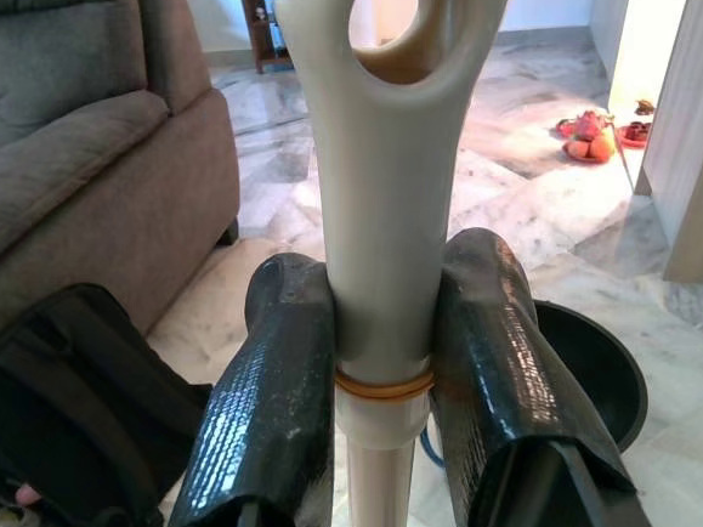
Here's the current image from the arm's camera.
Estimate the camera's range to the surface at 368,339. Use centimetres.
About 8.7 centimetres
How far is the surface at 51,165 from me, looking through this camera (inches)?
About 33.1 inches
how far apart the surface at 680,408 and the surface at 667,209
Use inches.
About 19.3 inches
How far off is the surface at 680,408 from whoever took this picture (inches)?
About 35.6 inches
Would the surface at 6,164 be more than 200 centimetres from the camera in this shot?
No
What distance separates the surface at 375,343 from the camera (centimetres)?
About 8.7 centimetres
